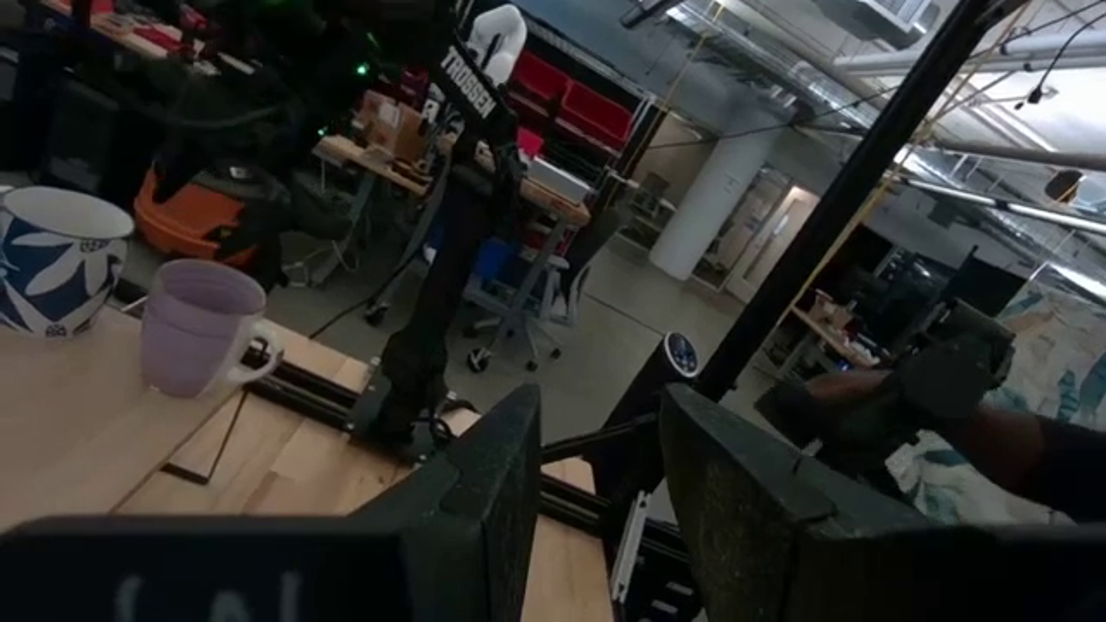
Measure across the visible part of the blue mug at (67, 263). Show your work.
Actual span ~ 12.5 cm
Edge pixels: (67, 190), (67, 336)
Span in the image = 336 - 190 = 146 px
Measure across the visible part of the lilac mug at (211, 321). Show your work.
Actual span ~ 11.2 cm
Edge pixels: (211, 263), (211, 386)
Span in the image = 386 - 263 = 123 px
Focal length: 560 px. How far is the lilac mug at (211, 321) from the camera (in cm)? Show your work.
Distance from the camera = focal length * actual span / span in the image = 560 * 11.2 / 123 = 51.0 cm
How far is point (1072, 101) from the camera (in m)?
3.642
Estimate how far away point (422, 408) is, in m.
0.783
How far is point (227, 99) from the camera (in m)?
0.387
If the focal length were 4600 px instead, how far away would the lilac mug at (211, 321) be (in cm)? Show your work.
Distance from the camera = focal length * actual span / span in the image = 4600 * 11.2 / 123 = 418.9 cm
